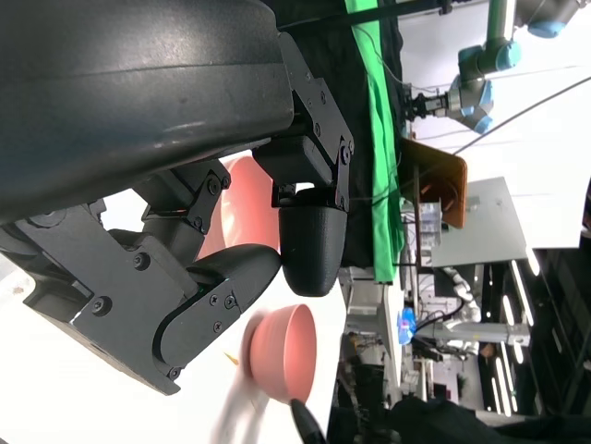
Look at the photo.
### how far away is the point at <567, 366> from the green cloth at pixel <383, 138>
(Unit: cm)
Best guess: 416.9 centimeters.

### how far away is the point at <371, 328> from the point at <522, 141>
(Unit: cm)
Best guess: 138.6 centimeters.

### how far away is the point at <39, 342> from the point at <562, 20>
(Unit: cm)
Best guess: 195.1 centimeters.

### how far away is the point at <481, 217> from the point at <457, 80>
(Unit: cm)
Best guess: 59.3 centimeters.

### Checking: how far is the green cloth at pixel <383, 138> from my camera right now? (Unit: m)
Close to 1.072 meters.

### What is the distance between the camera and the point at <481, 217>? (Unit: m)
It's 1.583 meters away.

